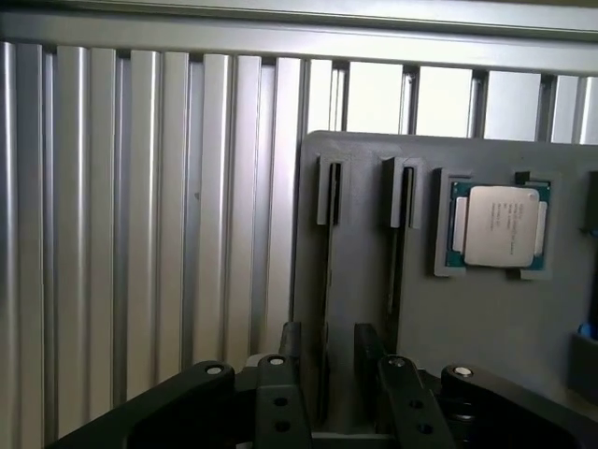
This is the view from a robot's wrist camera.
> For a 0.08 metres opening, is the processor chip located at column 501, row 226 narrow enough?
yes
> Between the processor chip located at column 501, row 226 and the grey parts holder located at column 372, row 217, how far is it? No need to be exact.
~7 centimetres
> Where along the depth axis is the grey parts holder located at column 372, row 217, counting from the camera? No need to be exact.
~20 centimetres
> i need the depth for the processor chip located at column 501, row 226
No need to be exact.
~19 centimetres
